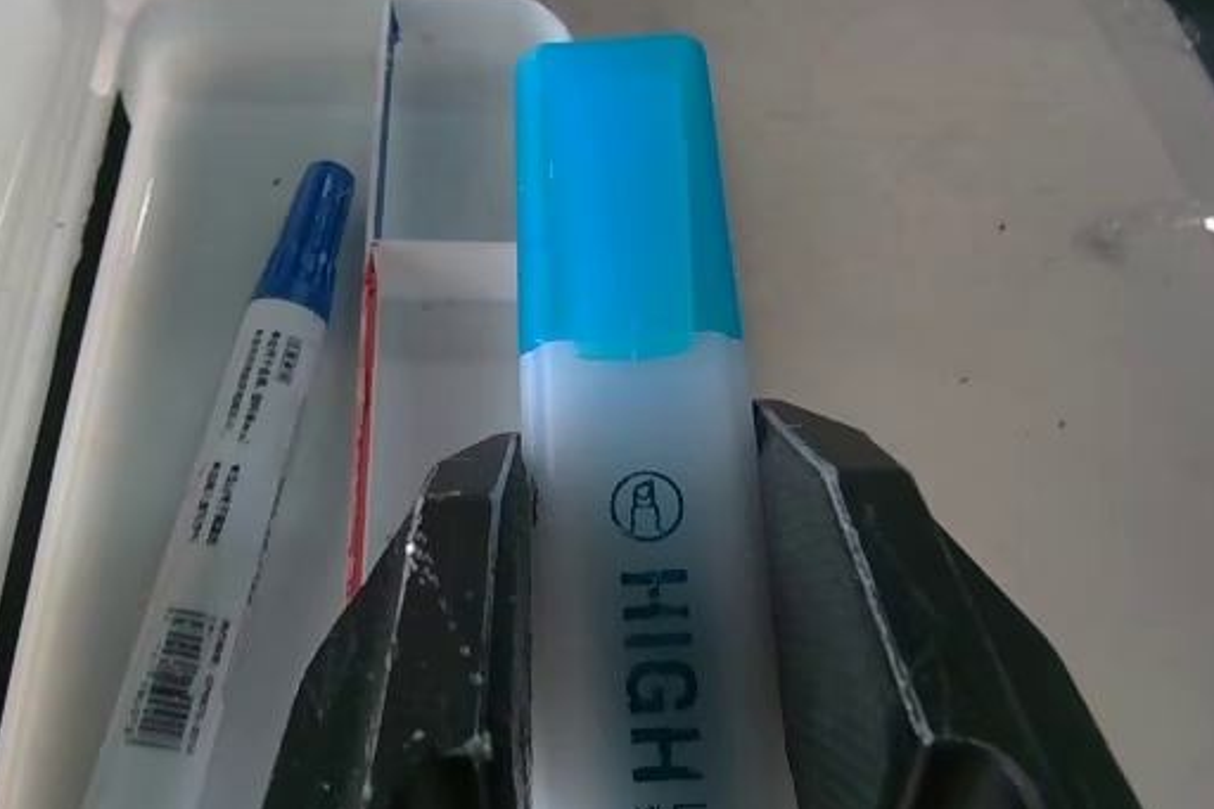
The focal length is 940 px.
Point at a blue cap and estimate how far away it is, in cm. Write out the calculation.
Position in the image: (627, 262)
Edges: (521, 205), (722, 193)
Size in the image = √((722 - 521)² + (205 - 193)²) = 201 px
Physical size ≈ 2.2 cm
Distance = focal length × physical size / size in the image = 940 × 2.2 / 201 = 10.3 cm
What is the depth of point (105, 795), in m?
0.118
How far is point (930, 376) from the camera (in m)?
0.170
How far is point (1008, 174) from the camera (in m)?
0.193
